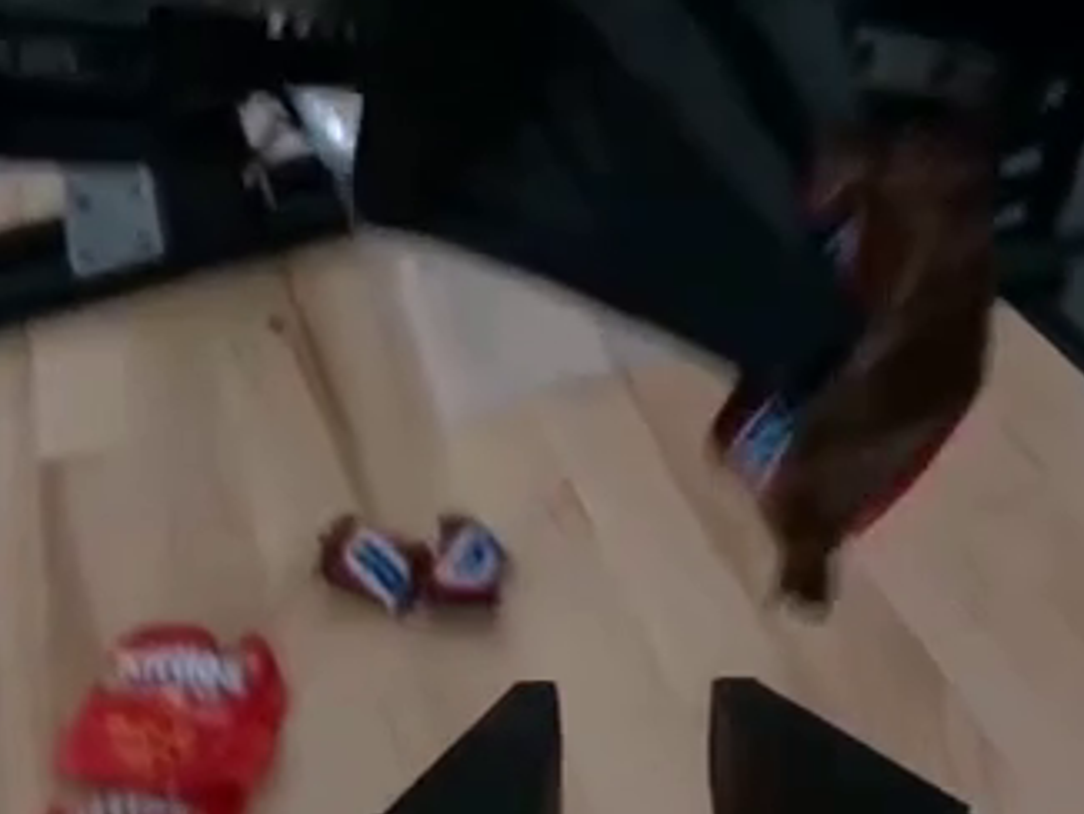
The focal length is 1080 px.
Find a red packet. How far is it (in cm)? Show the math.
Location: (175, 722)
Edges: (87, 699), (283, 722)
Size in the image = sqrt((283 - 87)^2 + (722 - 699)^2) = 197 px
Real size ≈ 7.5 cm
Distance from the camera = focal length * real size / size in the image = 1080 * 7.5 / 197 = 41.1 cm
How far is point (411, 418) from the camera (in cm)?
51.9
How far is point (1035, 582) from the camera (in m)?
0.428
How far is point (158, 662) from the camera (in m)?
0.414
